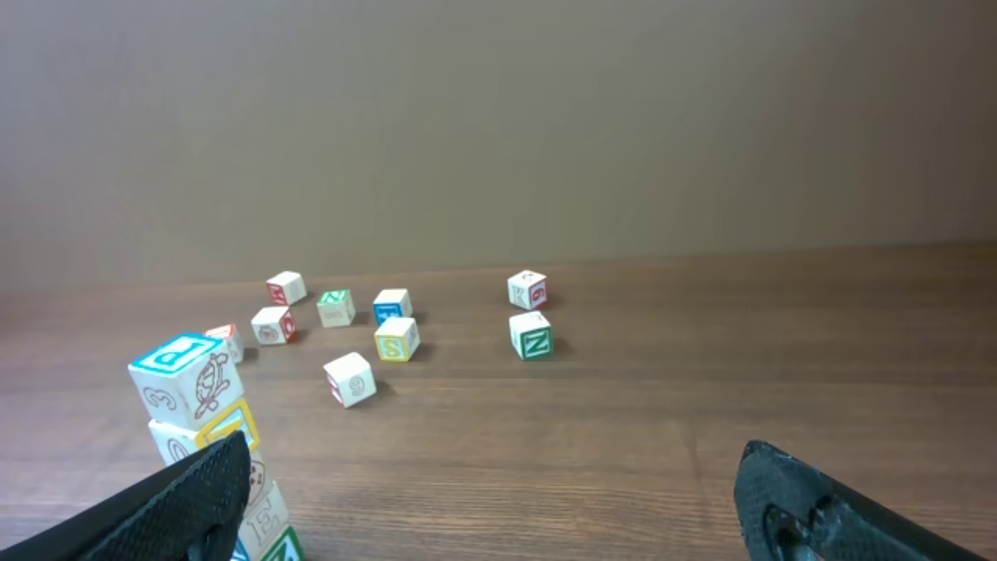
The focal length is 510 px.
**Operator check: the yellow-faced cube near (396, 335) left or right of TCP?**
left

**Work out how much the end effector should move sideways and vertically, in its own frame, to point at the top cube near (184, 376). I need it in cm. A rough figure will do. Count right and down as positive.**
(-13, 5)

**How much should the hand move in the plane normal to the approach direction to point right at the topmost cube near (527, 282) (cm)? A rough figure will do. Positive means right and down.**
(3, 15)

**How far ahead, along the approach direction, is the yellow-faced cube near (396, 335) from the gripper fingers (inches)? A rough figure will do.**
13

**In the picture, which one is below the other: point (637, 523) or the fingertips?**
Point (637, 523)

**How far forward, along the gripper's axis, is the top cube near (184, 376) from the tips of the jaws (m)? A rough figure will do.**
0.10

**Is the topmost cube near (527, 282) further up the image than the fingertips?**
Yes

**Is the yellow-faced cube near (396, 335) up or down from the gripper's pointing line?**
down

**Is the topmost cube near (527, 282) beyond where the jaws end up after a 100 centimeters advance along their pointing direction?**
No

